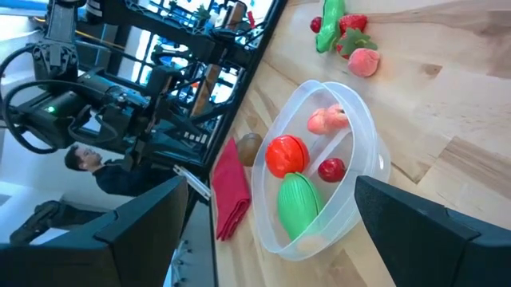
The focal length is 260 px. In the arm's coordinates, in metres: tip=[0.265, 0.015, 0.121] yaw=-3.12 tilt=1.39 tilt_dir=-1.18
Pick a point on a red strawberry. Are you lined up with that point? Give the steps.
Red strawberry: pixel (354, 21)
Spot straight below the gripper: (481, 248)
Gap right in the picture ≈ 0.027 m (as if seen from straight overhead; perspective puts the point's pixel left of the landing spot)
Gap up in the picture ≈ 0.262 m
Picture right, in the arm's axes = (cos(yaw), sin(yaw)) = (cos(-3.12), sin(-3.12)) = (-1.000, -0.022)
Picture up, in the arm's axes = (-sin(yaw), cos(yaw)) = (0.022, -1.000)
Move = gap right × picture right + gap up × picture up = 0.027 × (-1.000, -0.022) + 0.262 × (0.022, -1.000) = (-0.021, -0.263) m
New position = tip + move = (0.265, 0.015) + (-0.021, -0.263) = (0.244, -0.248) m
Distance to move = √((-0.021)² + (-0.263)²) = 0.264 m
Lined up (within 0.02 m)? 0.264 ≥ 0.02, so no
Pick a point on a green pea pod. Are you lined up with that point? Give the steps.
Green pea pod: pixel (329, 35)
Spot straight below the gripper: (481, 248)
Gap right in the picture ≈ -0.007 m
Gap up in the picture ≈ 0.287 m
Picture right, in the arm's axes = (cos(yaw), sin(yaw)) = (cos(-3.12), sin(-3.12)) = (-1.000, -0.022)
Picture up, in the arm's axes = (-sin(yaw), cos(yaw)) = (0.022, -1.000)
Move = gap right × picture right + gap up × picture up = -0.007 × (-1.000, -0.022) + 0.287 × (0.022, -1.000) = (0.013, -0.287) m
New position = tip + move = (0.265, 0.015) + (0.013, -0.287) = (0.278, -0.272) m
Distance to move = √(0.013² + (-0.287)²) = 0.287 m
Lined up (within 0.02 m)? 0.287 ≥ 0.02, so no
